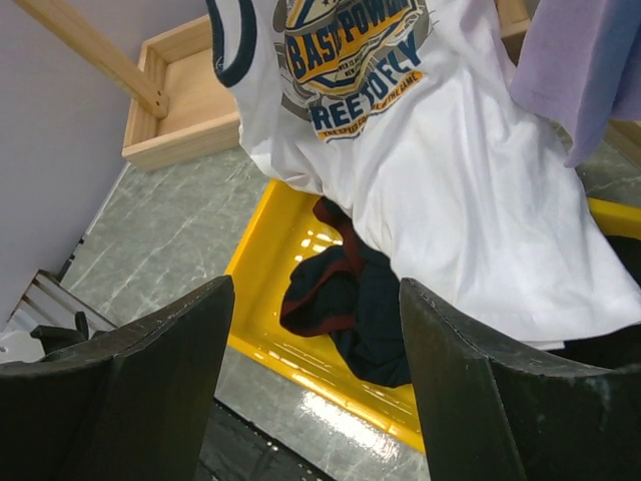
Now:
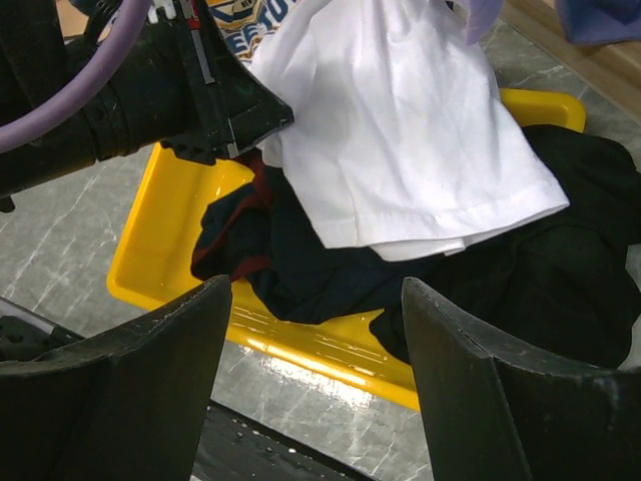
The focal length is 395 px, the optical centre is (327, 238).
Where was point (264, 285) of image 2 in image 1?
[347, 344]
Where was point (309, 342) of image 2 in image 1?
[384, 404]
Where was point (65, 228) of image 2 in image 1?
[161, 259]
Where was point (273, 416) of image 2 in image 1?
[338, 467]
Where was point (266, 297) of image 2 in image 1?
[348, 355]
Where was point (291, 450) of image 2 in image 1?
out of view
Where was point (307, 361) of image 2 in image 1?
[386, 424]
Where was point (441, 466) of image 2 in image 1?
on the gripper
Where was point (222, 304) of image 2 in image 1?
on the gripper
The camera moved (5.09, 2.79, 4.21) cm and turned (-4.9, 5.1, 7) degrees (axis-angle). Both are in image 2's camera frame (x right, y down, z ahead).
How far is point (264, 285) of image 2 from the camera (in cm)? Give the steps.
Same point in image 1: (347, 344)
Lens distortion: small
Corrected for the turn = (347, 344) rotated by (4.9, -5.1, -7) degrees = (322, 307)
Parallax in x = 322 - 264 = 58 px
Pixels from centre = 322 - 327 = -5 px
Depth = (focal length * move right - pixels from centre * move ahead) / parallax = (395 * 5.09 - (-5) * 4.21) / 58 = (2010.55 - (-21.05)) / 58 = 2031.6 / 58 = 35.0 cm
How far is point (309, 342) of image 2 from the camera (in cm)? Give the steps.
Same point in image 1: (384, 404)
Lens distortion: small
Corrected for the turn = (384, 404) rotated by (4.9, -5.1, -7) degrees = (364, 358)
Parallax in x = 364 - 309 = 55 px
Pixels from centre = 364 - 327 = 37 px
Depth = (focal length * move right - pixels from centre * move ahead) / parallax = (395 * 5.09 - 37 * 4.21) / 55 = (2010.55 - 155.77) / 55 = 1854.78 / 55 = 33.7 cm
